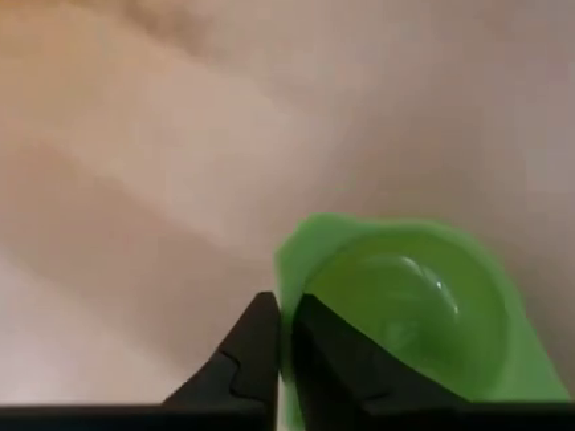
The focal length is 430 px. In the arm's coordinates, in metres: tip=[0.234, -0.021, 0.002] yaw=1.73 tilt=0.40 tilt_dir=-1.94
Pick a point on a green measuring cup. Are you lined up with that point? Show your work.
Green measuring cup: pixel (408, 318)
Going straight down, the gripper lands at: (306, 294)
Gap right in the image ≈ 0.028 m
Gap up in the image ≈ -0.001 m
Image right, in the arm's axes = (cos(yaw), sin(yaw)) = (cos(1.73), sin(1.73)) = (-0.159, 0.987)
Image up, in the arm's axes = (-sin(yaw), cos(yaw)) = (-0.987, -0.159)
Move = gap right × image right + gap up × image up = 0.028 × (-0.159, 0.987) + (-0.001) × (-0.987, -0.159) = (-0.003, 0.028) m
Target = tip + move = (0.234, -0.021) + (-0.003, 0.028) = (0.231, 0.007) m
Length of the move = √((-0.003)² + 0.028²) = 0.028 m
Lined up (within 0.02 m)? 0.028 ≥ 0.02, so no
